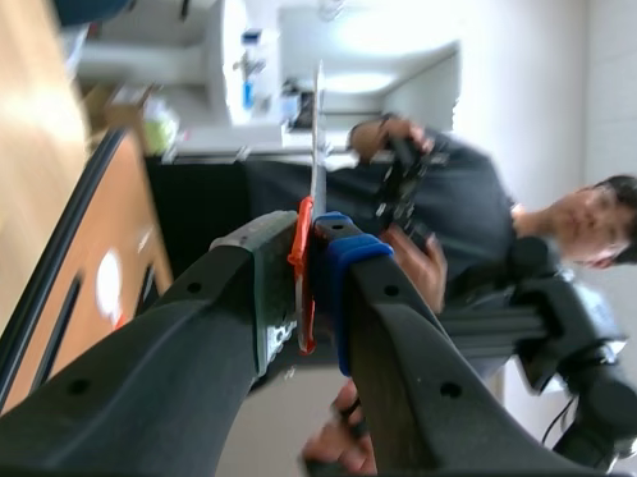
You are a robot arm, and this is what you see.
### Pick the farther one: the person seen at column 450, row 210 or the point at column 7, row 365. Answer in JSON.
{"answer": "person seen at column 450, row 210"}

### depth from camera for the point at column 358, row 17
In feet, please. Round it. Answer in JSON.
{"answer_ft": 8}

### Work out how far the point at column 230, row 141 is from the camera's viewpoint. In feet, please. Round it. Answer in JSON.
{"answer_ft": 8}

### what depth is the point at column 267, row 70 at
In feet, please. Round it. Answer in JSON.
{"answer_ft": 8}

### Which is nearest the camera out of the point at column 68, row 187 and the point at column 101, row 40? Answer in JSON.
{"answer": "point at column 68, row 187"}

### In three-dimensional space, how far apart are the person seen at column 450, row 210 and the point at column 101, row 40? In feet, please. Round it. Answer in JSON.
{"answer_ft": 7}

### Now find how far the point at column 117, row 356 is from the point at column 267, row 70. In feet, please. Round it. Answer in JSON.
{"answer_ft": 8}

